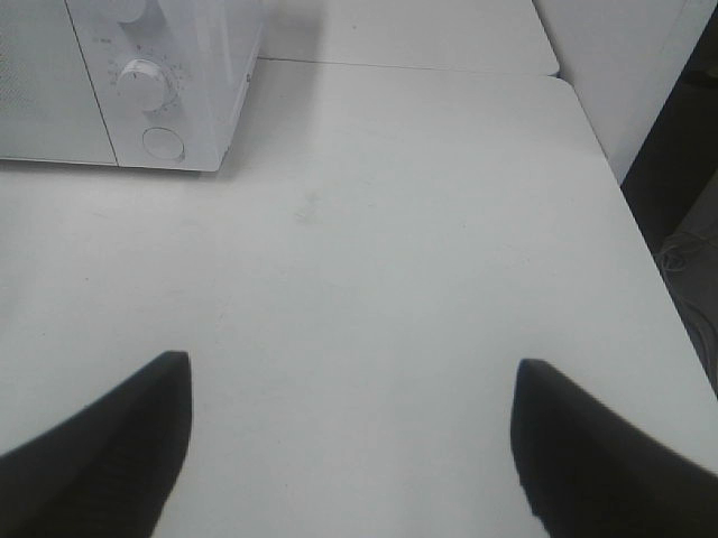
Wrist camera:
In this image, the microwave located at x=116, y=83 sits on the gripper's left.
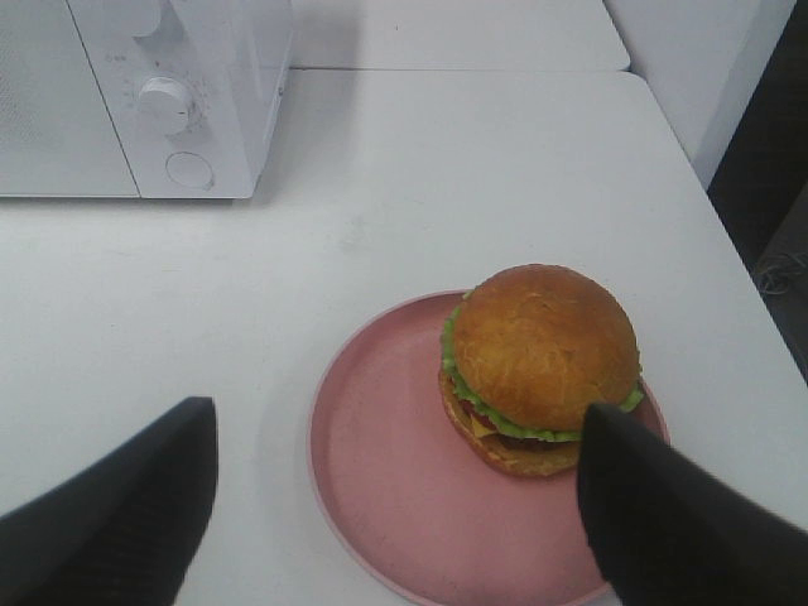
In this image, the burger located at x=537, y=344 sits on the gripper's right.
